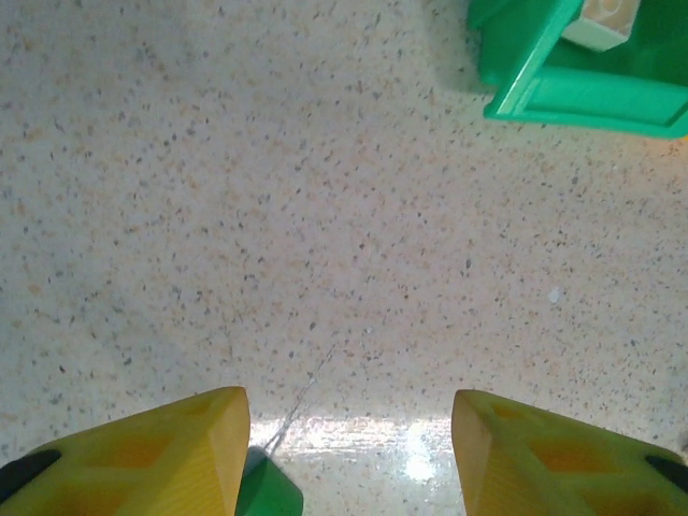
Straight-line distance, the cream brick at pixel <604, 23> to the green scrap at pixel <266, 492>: 29.8 cm.
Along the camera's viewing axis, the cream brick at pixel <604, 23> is 21.6 cm out.
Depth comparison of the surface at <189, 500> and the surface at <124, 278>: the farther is the surface at <124, 278>.
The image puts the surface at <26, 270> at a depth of 18.7 cm.
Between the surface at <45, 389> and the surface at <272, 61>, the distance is 19.0 cm.
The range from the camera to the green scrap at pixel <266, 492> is 21.0 cm.
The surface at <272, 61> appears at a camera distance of 20.3 cm.
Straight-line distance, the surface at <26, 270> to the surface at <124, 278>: 4.1 cm.
